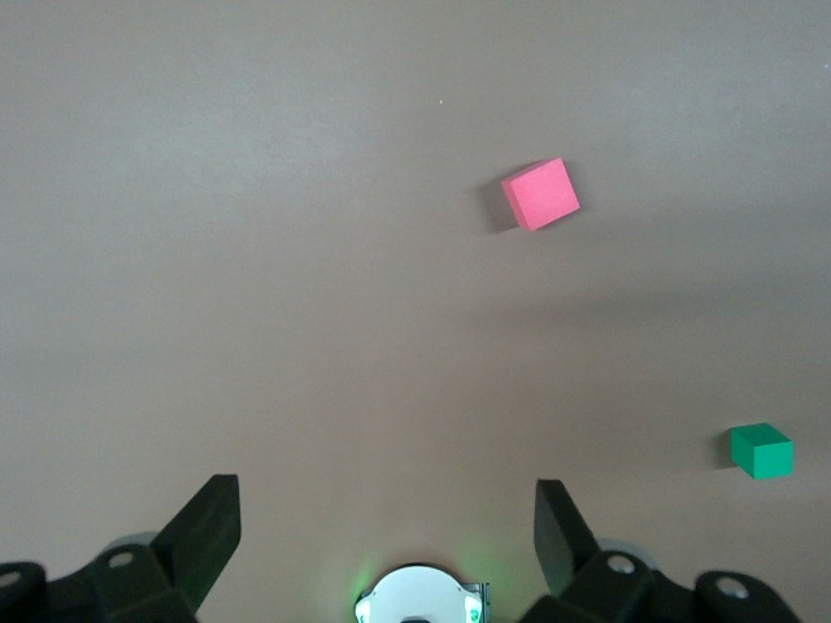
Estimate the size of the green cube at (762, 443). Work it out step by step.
Real size ≈ 7.3 cm
Endpoints: (762, 423), (762, 478)
Apparent size = 478 - 423 = 55 px
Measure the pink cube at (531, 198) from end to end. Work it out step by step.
Real size ≈ 6.7 cm
Endpoints: (511, 208), (569, 180)
Apparent size = √((569 - 511)² + (208 - 180)²) = 64 px
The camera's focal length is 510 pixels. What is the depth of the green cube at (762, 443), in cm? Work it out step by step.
Depth = focal length × real size / apparent size = 510 × 7.3 / 55 = 67.7 cm
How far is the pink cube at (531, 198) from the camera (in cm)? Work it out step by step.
Depth = focal length × real size / apparent size = 510 × 6.7 / 64 = 53.4 cm
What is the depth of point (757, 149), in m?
0.585
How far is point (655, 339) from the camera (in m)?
0.645
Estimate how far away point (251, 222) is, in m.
0.607
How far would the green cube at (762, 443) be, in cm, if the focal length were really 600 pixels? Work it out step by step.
Depth = focal length × real size / apparent size = 600 × 7.3 / 55 = 79.6 cm
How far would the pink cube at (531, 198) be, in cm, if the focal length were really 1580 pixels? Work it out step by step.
Depth = focal length × real size / apparent size = 1580 × 6.7 / 64 = 165.4 cm
